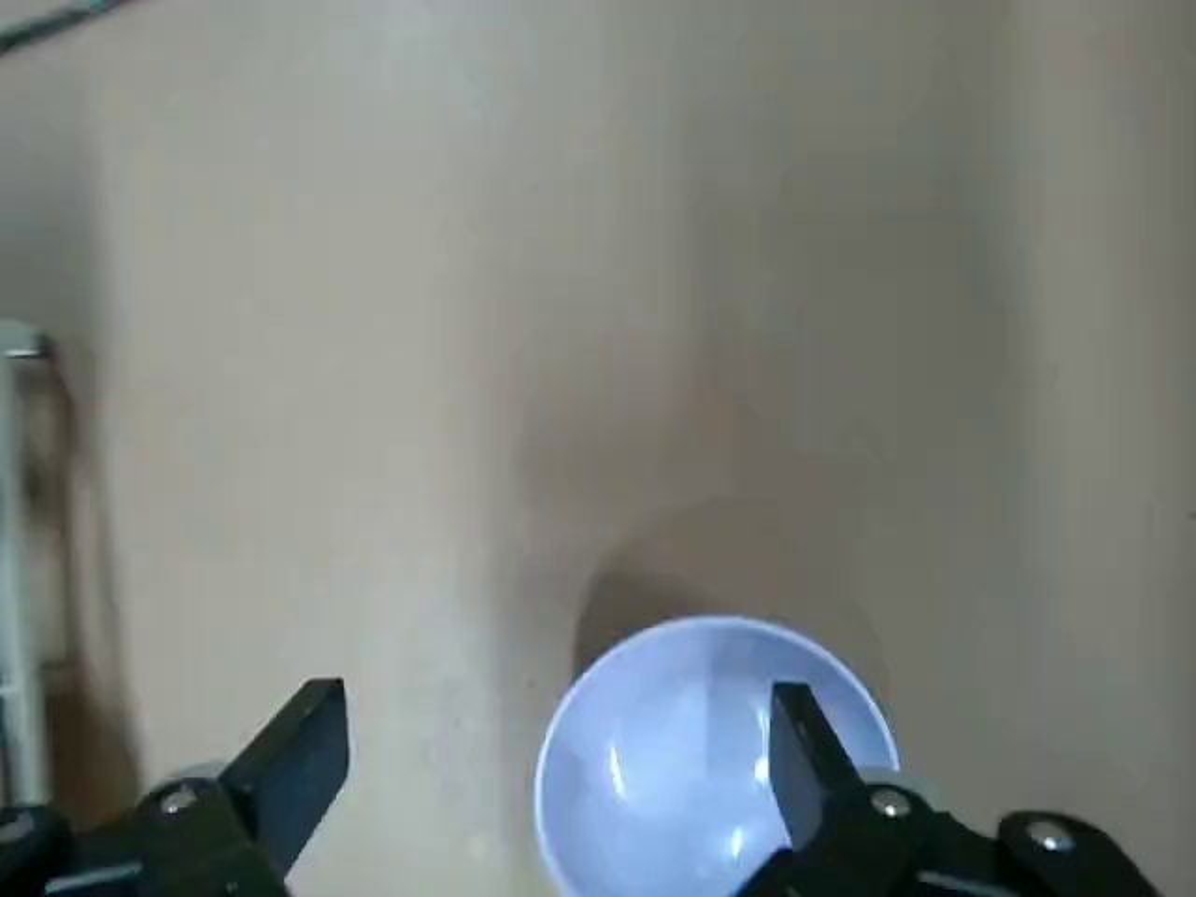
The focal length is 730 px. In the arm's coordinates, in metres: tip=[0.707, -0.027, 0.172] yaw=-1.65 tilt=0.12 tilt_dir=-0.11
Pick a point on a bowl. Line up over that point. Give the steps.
Bowl: at (654, 795)
Spot straight below the gripper: (587, 573)
Error right in the image ≈ 0.027 m
Error up in the image ≈ -0.090 m
Image right, in the arm's axes = (cos(yaw), sin(yaw)) = (cos(-1.65), sin(-1.65)) = (-0.079, -0.997)
Image up, in the arm's axes = (-sin(yaw), cos(yaw)) = (0.997, -0.079)
Move = error right × image right + error up × image up = 0.027 × (-0.079, -0.997) + (-0.090) × (0.997, -0.079) = (-0.092, -0.020) m
New position = tip + move = (0.707, -0.027) + (-0.092, -0.020) = (0.615, -0.047) m
Length of the move = √((-0.092)² + (-0.020)²) = 0.094 m
Lined up already (within 0.02 m)? 0.094 ≥ 0.02, so no
